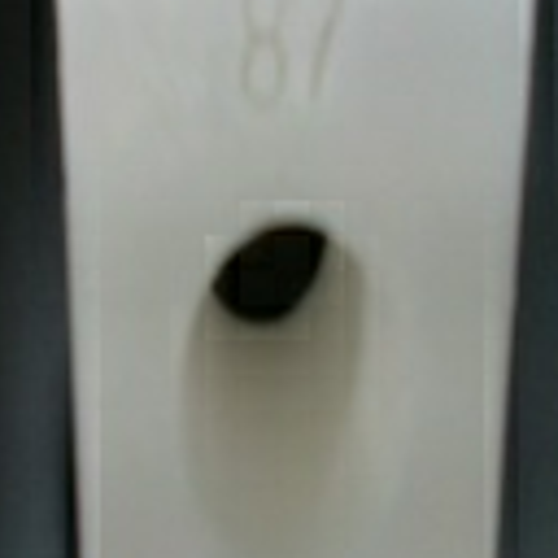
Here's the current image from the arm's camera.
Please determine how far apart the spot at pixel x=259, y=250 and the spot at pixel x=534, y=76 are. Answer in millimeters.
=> 32
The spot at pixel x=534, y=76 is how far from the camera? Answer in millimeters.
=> 78
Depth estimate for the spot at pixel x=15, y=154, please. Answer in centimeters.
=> 7.6
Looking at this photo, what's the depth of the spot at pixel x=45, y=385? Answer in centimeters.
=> 8.1
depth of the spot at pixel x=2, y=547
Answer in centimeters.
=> 8.4
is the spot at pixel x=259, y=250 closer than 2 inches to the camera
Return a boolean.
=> False
